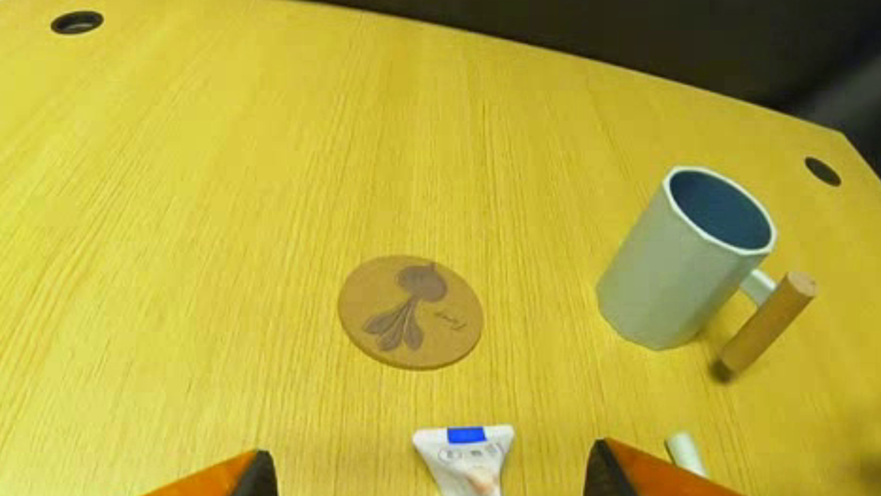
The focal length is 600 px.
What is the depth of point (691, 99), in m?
0.684
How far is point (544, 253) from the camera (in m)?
0.412
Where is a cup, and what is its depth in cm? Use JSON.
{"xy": [702, 236], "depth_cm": 29.8}
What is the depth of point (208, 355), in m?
0.296
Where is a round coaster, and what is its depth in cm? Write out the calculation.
Position in the image: (408, 306)
Endpoints: (341, 294), (480, 329)
Size in pixels = √((480 - 341)² + (329 - 294)²) = 143 px
True size ≈ 8.5 cm
Distance from the camera = focal length · true size / size in pixels = 600 · 8.5 / 143 = 35.7 cm
